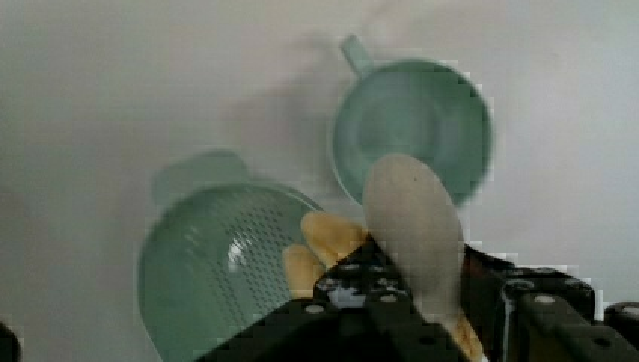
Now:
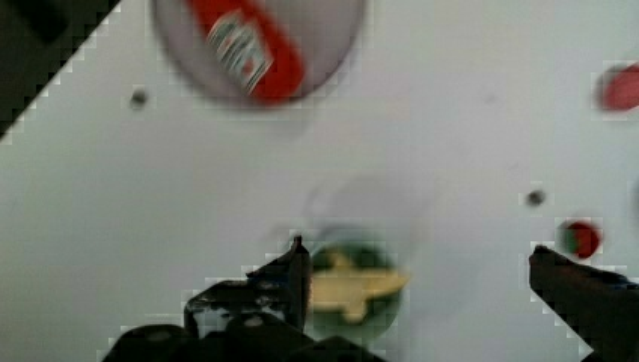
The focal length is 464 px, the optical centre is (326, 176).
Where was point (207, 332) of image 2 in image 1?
on the gripper
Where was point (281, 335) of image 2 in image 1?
on the gripper
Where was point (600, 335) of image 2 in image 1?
on the gripper
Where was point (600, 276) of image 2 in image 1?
on the gripper
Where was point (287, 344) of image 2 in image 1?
on the gripper
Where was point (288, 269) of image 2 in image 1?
on the gripper
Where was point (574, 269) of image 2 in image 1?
on the gripper
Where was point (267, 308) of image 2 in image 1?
on the gripper
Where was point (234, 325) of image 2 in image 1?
on the gripper
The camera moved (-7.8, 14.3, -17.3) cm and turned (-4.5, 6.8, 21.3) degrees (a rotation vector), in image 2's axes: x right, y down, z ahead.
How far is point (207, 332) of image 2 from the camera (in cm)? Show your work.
In image 1: it moves with the camera, so can't triangulate
Depth: about 10.5 cm
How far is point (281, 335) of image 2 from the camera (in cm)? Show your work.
In image 1: it moves with the camera, so can't triangulate
Depth: about 9.7 cm
